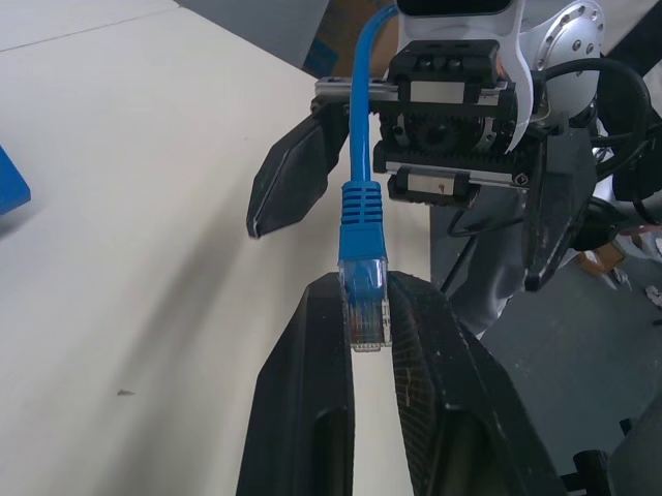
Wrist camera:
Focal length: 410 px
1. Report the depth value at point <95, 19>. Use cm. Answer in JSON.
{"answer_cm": 41.1}
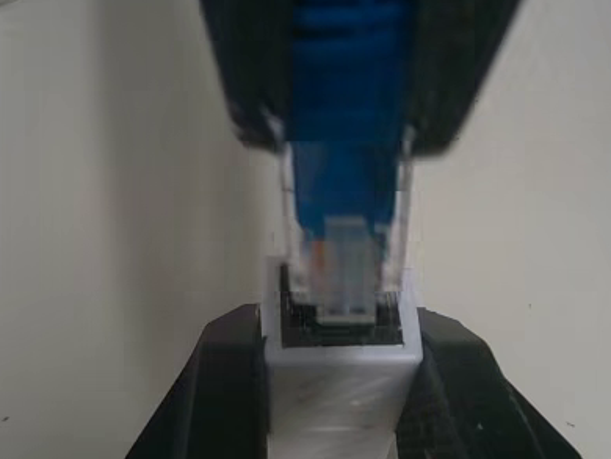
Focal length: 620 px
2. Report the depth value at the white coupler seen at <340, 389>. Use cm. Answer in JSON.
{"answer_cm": 8.0}
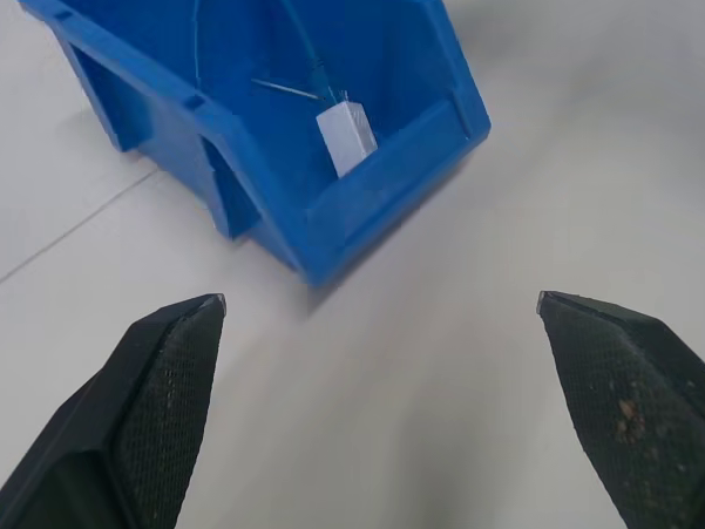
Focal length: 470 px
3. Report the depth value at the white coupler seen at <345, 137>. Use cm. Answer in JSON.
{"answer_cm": 24.1}
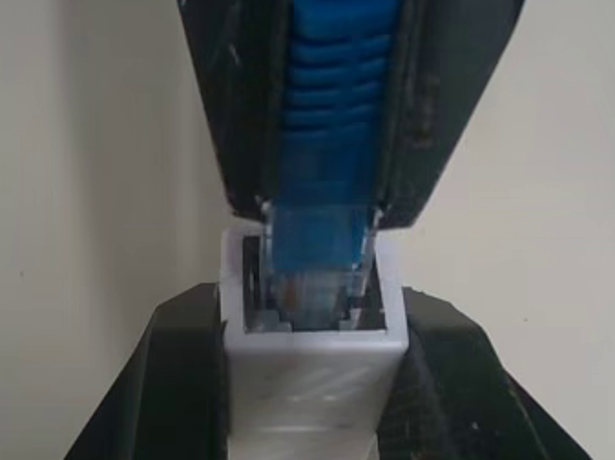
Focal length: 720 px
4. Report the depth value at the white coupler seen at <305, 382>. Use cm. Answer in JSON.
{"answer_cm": 8.2}
